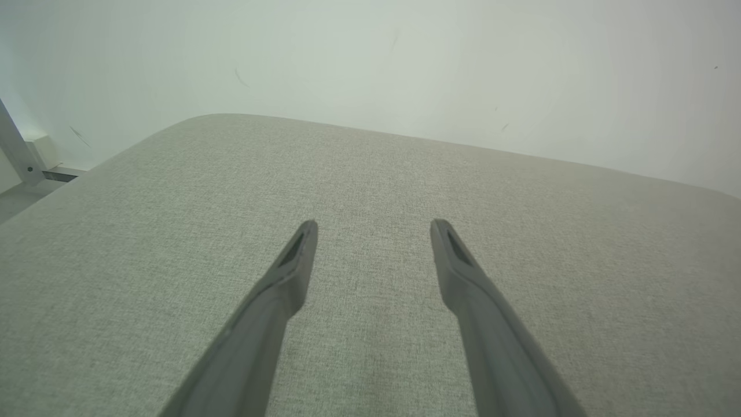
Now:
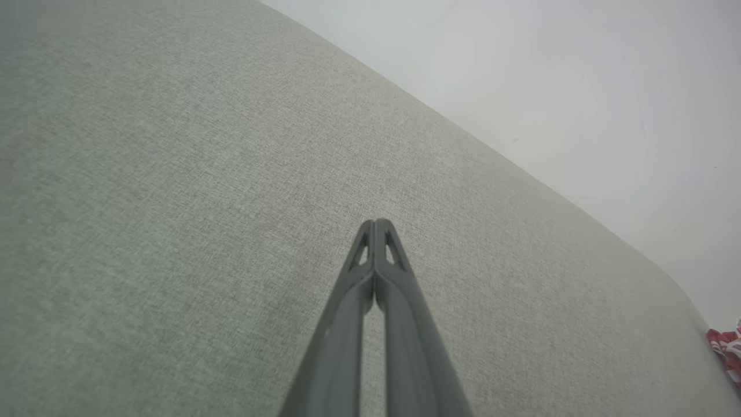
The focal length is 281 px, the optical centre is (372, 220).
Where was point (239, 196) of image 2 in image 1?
[252, 284]
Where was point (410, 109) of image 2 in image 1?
[384, 148]
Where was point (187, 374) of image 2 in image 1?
out of view
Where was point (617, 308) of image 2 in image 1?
[658, 253]
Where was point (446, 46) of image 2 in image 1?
[400, 78]
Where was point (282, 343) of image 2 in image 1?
[318, 398]
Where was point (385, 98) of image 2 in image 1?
[357, 148]
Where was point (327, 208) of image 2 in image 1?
[327, 266]
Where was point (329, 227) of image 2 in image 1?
[333, 283]
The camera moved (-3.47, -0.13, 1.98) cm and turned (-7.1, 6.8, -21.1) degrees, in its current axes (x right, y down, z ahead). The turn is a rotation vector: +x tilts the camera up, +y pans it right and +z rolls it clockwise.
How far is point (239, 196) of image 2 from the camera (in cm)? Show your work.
In image 1: (252, 284)
Lens distortion: small
Corrected for the turn = (252, 284) rotated by (7.1, -6.8, 21.1) degrees = (203, 196)
Parallax in x = 203 − 239 = -36 px
Pixels from centre = 203 − 372 = -169 px
Depth = (focal length × move right − pixels from centre × move ahead) ÷ parallax = (281 × (-3.47) − (-169) × 1.98) ÷ (-36) = (-975.07 − (-334.62)) ÷ (-36) = -640.45 ÷ (-36) = 17.8 cm
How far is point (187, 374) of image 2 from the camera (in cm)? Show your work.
In image 1: out of view, so can't triangulate
Estimated depth ≈ 11.6 cm
